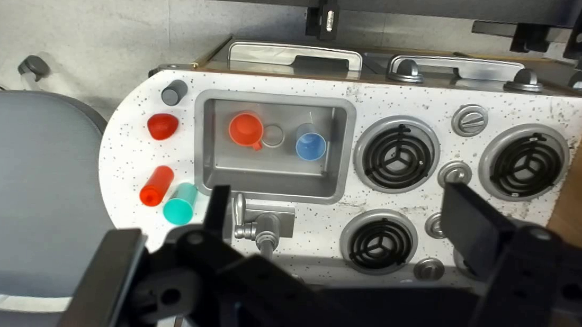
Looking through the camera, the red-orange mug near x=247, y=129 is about 65.3 centimeters away.
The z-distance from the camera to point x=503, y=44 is 107.6 centimeters.
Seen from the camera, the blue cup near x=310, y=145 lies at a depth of 63.7 centimeters.
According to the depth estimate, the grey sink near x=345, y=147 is 63.2 centimeters from the camera.
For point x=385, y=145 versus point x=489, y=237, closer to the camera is point x=489, y=237.
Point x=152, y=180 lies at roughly 59.1 centimeters from the camera.
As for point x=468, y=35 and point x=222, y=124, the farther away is point x=468, y=35.
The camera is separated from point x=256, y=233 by 61.8 centimeters.
